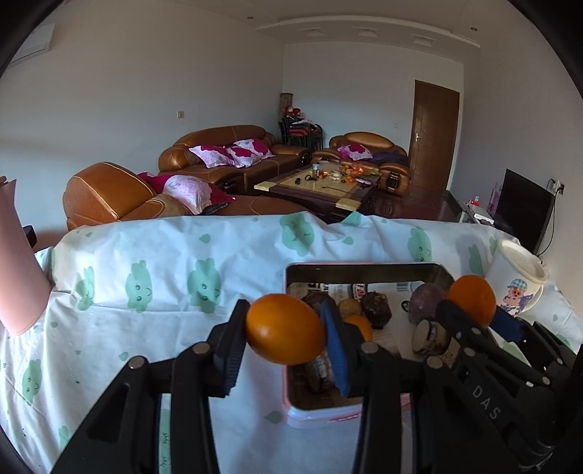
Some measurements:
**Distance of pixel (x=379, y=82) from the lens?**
9.8ft

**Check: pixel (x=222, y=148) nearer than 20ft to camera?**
yes

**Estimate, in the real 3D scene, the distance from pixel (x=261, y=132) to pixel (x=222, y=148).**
4.2ft

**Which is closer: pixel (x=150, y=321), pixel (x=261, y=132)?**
pixel (x=150, y=321)

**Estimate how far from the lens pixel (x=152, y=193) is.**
3.2ft

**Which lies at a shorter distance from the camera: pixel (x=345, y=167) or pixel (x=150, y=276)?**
pixel (x=150, y=276)

